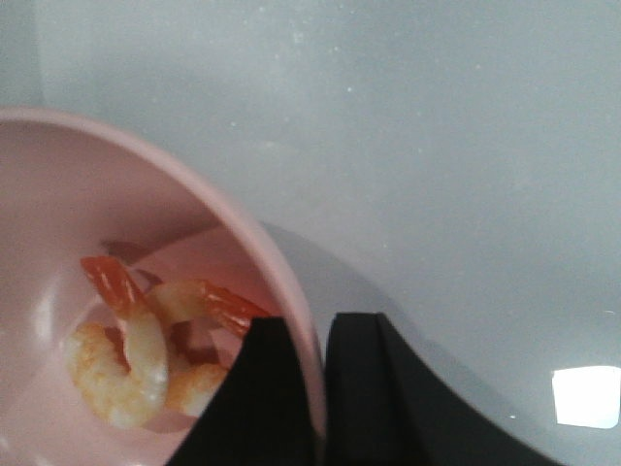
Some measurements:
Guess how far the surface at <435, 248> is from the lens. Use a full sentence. In this image, the depth of the surface at <435, 248> is roughly 141 mm.
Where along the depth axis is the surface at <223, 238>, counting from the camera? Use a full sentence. The distance from the camera to the surface at <223, 238> is 144 mm.
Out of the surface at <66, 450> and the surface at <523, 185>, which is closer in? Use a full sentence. Of the two, the surface at <66, 450> and the surface at <523, 185>, the one nearest the camera is the surface at <523, 185>.
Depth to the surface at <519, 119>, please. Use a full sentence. The distance from the camera to the surface at <519, 119> is 131 mm.
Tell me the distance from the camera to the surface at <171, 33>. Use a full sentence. The range from the camera to the surface at <171, 33> is 158 mm.
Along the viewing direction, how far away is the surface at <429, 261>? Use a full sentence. Seen from the camera, the surface at <429, 261> lies at a depth of 142 mm.
